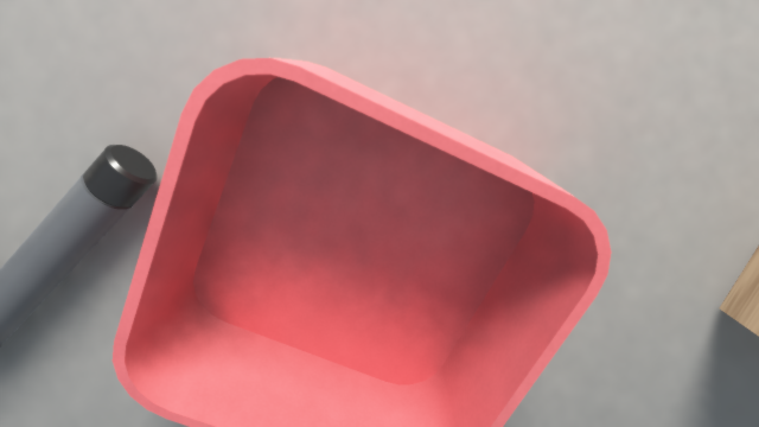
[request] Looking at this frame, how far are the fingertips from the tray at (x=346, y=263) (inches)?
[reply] 2.2 inches
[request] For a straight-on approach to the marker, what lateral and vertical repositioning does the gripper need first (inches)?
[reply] 3.1 inches to the left and 2.8 inches up
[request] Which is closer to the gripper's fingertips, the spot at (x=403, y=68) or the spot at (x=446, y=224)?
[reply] The spot at (x=446, y=224)
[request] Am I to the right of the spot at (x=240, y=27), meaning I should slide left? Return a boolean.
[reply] True
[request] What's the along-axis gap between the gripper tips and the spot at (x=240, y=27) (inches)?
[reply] 0.4 inches
